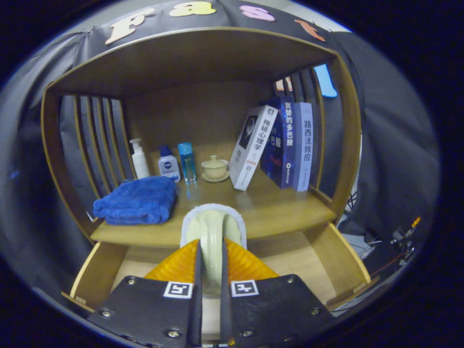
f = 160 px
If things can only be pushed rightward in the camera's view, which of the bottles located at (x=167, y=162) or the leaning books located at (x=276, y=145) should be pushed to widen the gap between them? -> the leaning books
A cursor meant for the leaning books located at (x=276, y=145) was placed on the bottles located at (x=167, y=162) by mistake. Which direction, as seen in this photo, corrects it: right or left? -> right
